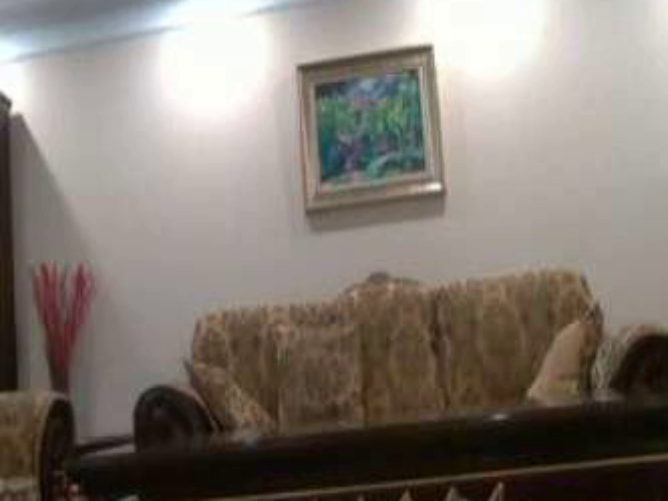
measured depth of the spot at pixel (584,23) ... 3.78 meters.
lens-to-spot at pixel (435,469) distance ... 1.54 meters.
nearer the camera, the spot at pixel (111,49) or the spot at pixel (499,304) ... The spot at pixel (499,304).
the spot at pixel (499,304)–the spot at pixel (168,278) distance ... 1.81 meters.
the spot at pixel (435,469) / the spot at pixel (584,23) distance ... 2.83 meters.
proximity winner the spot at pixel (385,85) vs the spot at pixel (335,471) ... The spot at pixel (335,471).
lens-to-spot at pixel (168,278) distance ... 3.69 meters.
